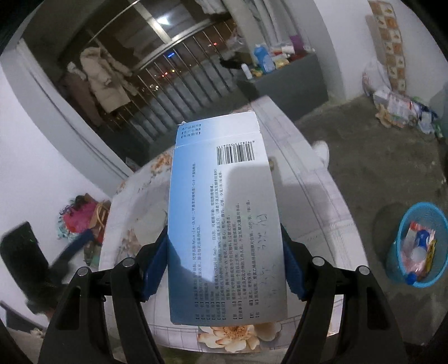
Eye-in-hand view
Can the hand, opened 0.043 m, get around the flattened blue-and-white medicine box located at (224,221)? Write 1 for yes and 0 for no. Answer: 0
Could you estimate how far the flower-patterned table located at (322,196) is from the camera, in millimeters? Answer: Approximately 219 mm.
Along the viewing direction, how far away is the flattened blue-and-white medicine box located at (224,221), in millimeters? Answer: The depth is 106 mm.
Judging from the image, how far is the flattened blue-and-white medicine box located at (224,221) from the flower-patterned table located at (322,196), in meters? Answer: I'd say 0.183 m.
